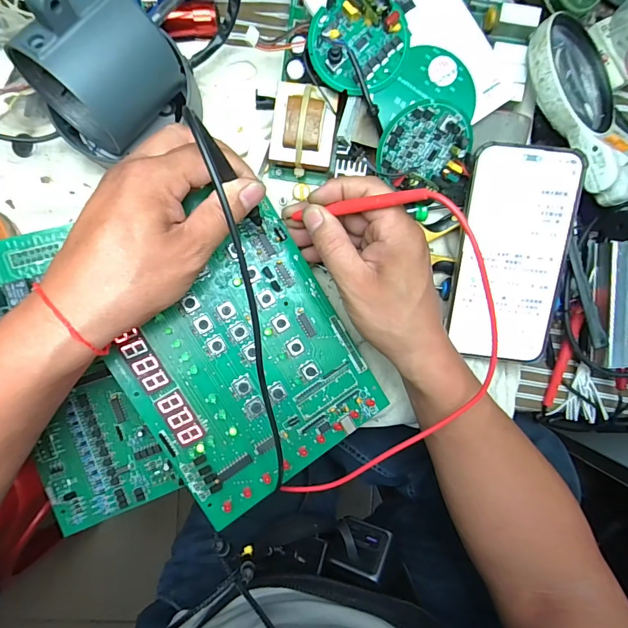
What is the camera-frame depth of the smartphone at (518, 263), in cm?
30.9
